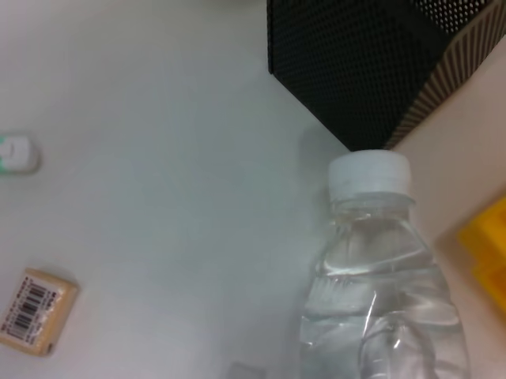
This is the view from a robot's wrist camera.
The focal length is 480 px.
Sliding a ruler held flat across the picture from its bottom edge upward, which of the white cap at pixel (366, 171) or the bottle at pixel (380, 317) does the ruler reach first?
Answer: the bottle
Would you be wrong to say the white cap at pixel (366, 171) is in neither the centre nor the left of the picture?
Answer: no
